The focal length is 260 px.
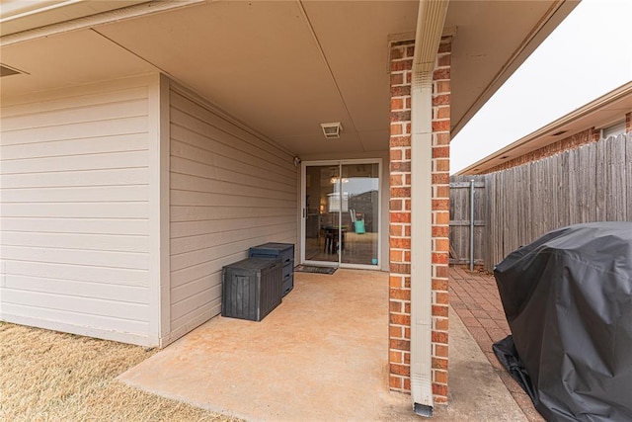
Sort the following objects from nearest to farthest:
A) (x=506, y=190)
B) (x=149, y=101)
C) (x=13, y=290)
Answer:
(x=149, y=101) → (x=13, y=290) → (x=506, y=190)

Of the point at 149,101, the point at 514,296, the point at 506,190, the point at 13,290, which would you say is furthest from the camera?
the point at 506,190

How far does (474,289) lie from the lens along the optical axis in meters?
3.84

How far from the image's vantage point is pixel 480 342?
2320 millimetres

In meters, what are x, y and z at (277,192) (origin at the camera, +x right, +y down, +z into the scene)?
(-0.70, -0.34, 4.73)

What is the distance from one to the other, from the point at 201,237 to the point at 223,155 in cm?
103

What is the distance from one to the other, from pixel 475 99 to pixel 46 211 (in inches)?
176

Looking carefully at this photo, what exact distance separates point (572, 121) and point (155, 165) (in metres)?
6.25

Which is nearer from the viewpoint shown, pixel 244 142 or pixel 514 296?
pixel 514 296

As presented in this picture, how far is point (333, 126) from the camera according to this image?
353cm

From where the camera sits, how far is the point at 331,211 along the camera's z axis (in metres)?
5.50

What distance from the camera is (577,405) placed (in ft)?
4.25

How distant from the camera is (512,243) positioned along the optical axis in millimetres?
4258

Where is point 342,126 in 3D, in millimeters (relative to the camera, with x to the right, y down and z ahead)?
(367, -1190, 3611)

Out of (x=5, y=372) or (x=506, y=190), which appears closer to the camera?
(x=5, y=372)

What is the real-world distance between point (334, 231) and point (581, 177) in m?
3.75

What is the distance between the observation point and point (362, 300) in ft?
11.2

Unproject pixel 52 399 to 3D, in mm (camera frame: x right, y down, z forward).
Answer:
(-1686, 1208, 1650)

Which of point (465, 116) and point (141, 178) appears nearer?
point (141, 178)

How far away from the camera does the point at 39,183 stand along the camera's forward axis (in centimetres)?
263

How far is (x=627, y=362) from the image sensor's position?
1.15 m

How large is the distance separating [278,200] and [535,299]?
151 inches

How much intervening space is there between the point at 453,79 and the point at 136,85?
2.79 meters
